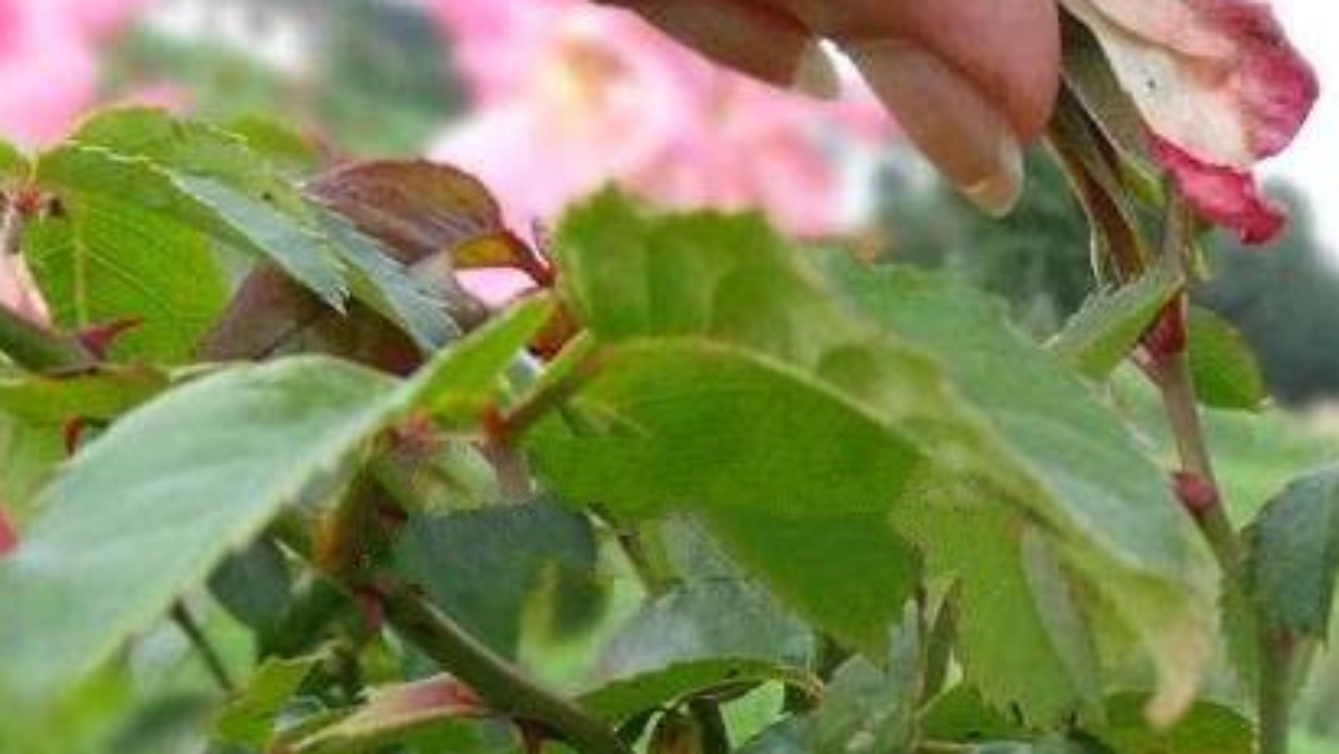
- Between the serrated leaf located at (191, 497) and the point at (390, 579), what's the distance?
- approx 10.6 centimeters
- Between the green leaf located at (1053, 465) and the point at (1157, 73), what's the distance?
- approx 12.7 centimeters
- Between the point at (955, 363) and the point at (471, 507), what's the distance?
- approx 12.1 centimeters
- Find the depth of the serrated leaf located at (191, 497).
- 43.1 centimeters from the camera.
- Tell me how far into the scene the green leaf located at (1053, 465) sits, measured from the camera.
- Somewhere near 44.5 centimeters.
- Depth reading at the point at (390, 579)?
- 53.6 centimeters.
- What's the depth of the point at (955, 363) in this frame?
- Its depth is about 45.2 centimeters.
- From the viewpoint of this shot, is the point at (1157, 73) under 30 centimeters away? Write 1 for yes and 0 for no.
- 0
